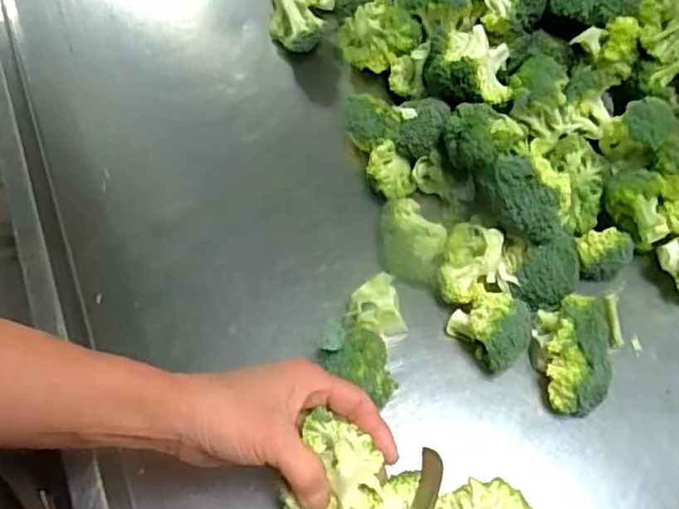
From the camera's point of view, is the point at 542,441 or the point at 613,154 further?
the point at 613,154

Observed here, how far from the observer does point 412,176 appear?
0.551 meters

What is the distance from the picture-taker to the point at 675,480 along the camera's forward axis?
44.7 centimetres

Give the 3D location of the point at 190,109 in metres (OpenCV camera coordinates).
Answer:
(-0.139, -0.136, 0.618)

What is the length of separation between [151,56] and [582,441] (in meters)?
0.528

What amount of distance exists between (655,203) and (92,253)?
44.8 centimetres

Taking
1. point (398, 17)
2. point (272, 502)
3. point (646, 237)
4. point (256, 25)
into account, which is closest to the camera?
point (272, 502)

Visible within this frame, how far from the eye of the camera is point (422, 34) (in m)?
0.602

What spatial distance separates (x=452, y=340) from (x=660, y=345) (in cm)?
16.2

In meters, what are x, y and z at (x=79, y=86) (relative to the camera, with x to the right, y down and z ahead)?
(-0.250, -0.162, 0.637)

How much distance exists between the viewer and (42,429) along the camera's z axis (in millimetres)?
358

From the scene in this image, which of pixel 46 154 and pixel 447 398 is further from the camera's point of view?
pixel 46 154

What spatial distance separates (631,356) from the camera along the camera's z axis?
499 mm

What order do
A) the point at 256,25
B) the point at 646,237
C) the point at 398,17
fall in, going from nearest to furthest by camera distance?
the point at 646,237, the point at 398,17, the point at 256,25

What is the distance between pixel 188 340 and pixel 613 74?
41.3 centimetres

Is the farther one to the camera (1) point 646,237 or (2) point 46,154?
(2) point 46,154

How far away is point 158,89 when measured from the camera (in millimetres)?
642

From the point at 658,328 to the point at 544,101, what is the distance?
7.84 inches

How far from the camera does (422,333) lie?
0.503 meters

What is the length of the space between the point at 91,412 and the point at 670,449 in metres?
0.376

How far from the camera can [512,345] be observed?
45.9 centimetres

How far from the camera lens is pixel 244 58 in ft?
2.166

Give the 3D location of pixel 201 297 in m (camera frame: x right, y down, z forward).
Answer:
(-0.111, 0.035, 0.535)
